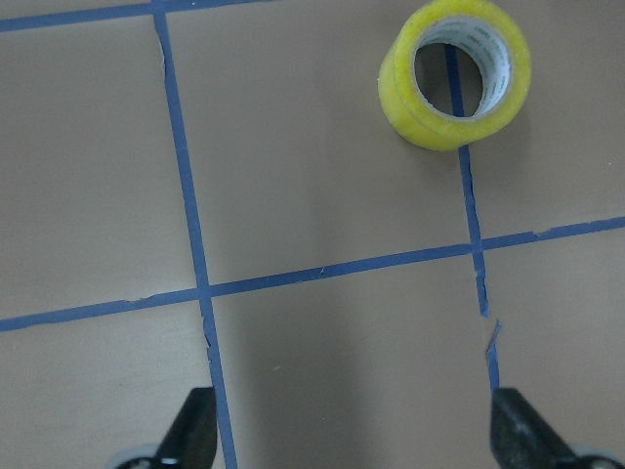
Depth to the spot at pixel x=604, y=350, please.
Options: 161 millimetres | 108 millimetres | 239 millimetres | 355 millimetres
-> 355 millimetres
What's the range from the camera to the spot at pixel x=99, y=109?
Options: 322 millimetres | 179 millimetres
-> 322 millimetres
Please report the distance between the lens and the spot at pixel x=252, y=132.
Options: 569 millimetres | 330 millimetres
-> 330 millimetres
